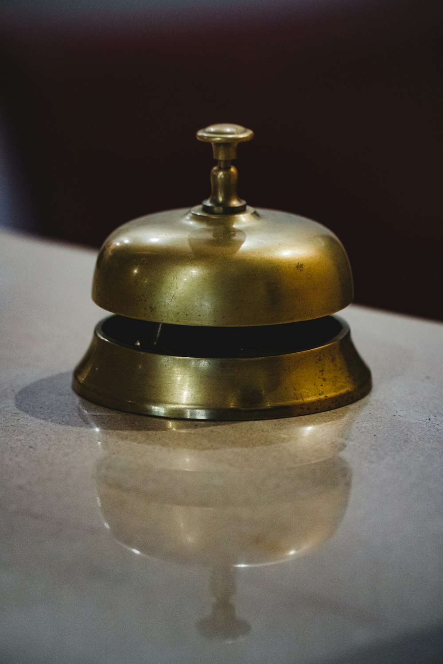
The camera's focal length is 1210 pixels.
| lens-to-golden bell at (222, 311) distance | 12.8 inches |
| camera depth of point (420, 51) | 17.8 inches |
| the bell base depth estimate | 13.0 inches |
| measured depth of the bell plunger shaft at (224, 167) | 14.0 inches |
